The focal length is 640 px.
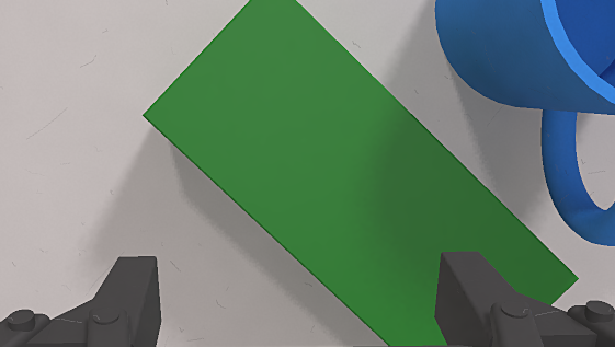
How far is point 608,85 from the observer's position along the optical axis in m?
0.15

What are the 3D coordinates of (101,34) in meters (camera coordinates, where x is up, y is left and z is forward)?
(0.047, 0.069, 0.210)

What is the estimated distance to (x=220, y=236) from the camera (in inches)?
8.80

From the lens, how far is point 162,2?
21.1 cm

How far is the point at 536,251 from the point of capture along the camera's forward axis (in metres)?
0.19

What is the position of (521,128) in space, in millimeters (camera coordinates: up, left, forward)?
(16, -73, 228)

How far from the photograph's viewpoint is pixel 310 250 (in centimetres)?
18.8

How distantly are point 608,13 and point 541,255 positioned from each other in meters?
0.09

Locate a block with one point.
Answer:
(341,171)

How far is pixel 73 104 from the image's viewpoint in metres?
0.21

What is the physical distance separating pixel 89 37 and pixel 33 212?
64mm

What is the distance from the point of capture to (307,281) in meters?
0.23

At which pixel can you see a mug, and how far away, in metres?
(613, 19), 0.221 metres

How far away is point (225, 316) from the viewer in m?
0.23

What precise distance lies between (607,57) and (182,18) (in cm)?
14.3
